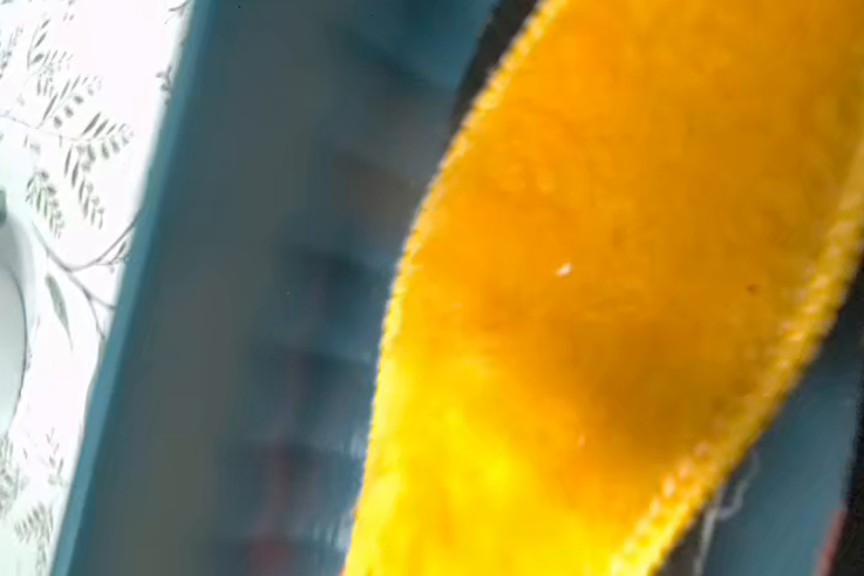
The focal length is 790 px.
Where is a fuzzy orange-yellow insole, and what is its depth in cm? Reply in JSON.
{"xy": [648, 210], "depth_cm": 12.7}
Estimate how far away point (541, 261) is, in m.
0.138
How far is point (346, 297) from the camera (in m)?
0.192
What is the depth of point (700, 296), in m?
0.119
